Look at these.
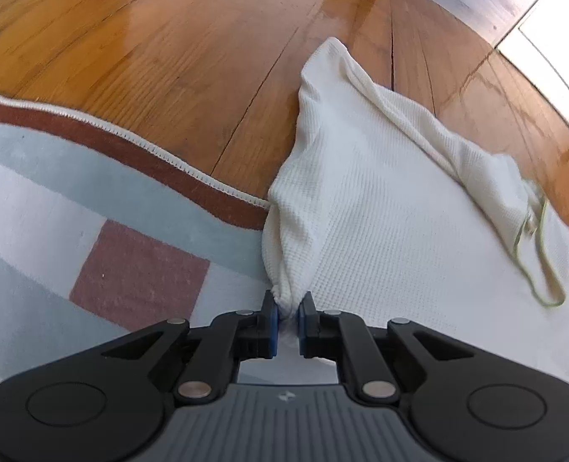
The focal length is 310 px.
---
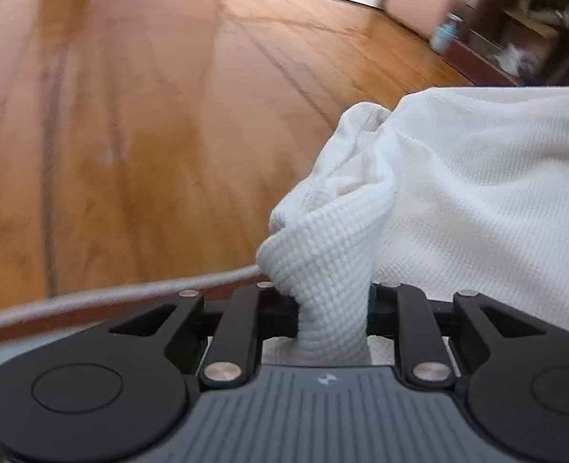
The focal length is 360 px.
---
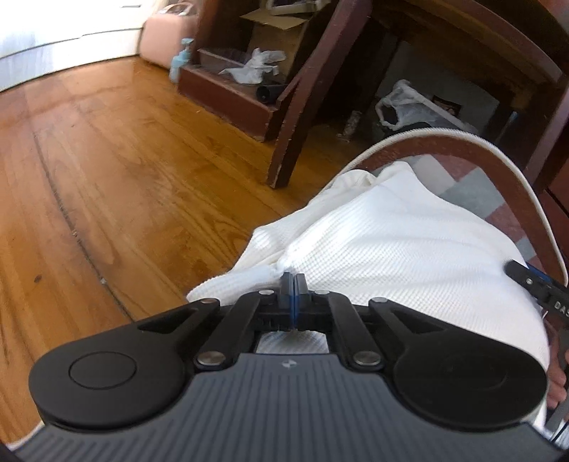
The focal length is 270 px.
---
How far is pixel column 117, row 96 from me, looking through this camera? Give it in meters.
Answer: 0.603
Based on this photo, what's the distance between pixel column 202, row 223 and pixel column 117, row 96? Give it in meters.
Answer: 0.585
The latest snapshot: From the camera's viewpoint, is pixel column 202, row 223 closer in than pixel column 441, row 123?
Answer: Yes
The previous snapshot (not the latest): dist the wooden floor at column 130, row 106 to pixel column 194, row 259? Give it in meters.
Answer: 0.210
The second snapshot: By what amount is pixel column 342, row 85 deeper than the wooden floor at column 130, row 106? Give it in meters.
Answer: 0.214
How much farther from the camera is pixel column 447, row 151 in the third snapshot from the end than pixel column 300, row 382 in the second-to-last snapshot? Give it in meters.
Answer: 0.184
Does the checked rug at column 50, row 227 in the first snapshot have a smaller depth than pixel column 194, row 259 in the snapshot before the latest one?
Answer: Yes
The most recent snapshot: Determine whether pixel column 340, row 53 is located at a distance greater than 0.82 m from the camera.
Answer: No
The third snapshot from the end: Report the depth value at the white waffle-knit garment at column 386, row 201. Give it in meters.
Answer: 0.215
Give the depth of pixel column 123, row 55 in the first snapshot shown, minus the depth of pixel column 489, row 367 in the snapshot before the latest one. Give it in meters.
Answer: 0.144
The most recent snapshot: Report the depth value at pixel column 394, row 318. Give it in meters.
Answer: 0.082
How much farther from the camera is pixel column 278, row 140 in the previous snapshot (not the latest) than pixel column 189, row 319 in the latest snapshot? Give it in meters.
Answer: 0.298
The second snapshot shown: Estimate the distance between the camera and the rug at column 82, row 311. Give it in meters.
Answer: 0.193
